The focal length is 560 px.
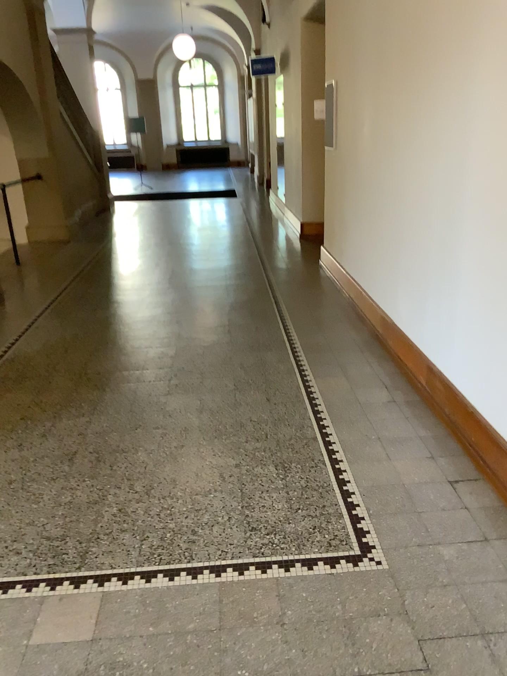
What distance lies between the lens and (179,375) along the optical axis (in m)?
3.67

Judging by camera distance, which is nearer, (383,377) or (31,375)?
(383,377)

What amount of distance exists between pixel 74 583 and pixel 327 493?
41.7 inches

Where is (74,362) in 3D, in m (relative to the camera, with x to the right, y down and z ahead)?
(-1.25, 0.22, 3.95)

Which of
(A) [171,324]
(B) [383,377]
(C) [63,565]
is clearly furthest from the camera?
(A) [171,324]

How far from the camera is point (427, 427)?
9.48 feet

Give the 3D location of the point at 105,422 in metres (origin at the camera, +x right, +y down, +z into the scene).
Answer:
(-0.81, 0.51, 3.10)

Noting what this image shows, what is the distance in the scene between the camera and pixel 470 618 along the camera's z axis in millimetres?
1778

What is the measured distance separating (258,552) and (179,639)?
0.45 meters

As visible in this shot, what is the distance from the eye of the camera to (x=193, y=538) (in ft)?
7.16

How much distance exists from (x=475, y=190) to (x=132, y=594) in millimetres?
2138

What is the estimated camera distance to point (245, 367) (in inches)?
148

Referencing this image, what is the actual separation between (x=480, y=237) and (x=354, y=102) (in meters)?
2.53

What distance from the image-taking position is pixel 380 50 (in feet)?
12.1

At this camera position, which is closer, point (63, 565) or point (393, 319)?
point (63, 565)

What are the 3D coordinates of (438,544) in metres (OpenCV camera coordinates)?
(0.69, 0.79, 2.09)

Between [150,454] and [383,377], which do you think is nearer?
[150,454]

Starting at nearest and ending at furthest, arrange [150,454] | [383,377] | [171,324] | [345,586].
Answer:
[345,586] < [150,454] < [383,377] < [171,324]

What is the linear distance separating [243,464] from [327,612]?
93 centimetres

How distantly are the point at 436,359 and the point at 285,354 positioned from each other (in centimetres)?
113

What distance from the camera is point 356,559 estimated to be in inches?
80.0

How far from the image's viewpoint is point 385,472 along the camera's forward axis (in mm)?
2533

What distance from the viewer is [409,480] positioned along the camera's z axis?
246 cm
